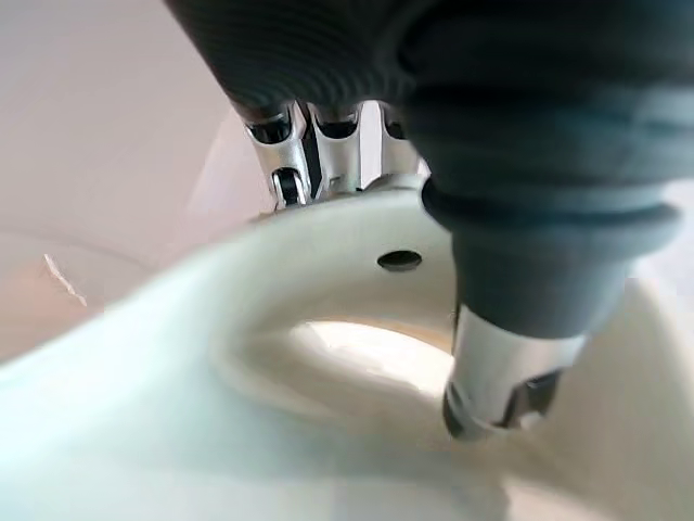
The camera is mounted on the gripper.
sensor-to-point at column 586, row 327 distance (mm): 69
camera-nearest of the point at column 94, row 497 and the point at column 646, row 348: point at column 94, row 497
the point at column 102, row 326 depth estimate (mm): 168
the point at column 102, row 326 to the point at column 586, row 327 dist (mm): 205
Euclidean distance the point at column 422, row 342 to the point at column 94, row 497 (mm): 162
